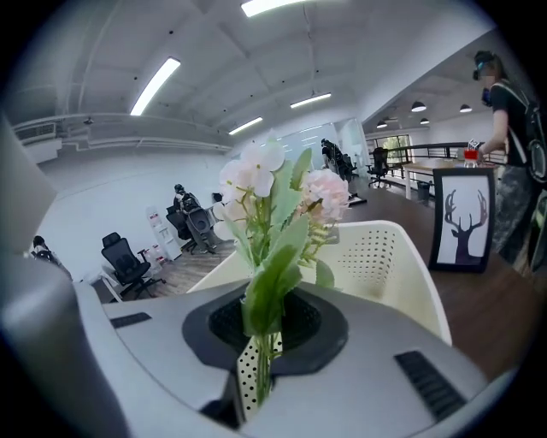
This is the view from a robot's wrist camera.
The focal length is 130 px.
depth of pixel [216, 180]

4.554 meters.

From this vantage point, how far off is the flowers seen at [273, 184]?

0.096 meters.

Report the depth value at pixel [335, 114].

3.544 meters.

Does pixel [327, 250] sit beyond the 0.1 meters mark from the camera? Reply YES or NO.

YES.

How far is it from pixel [210, 110] over to the flowers seen at [273, 184]?

4.926 meters.

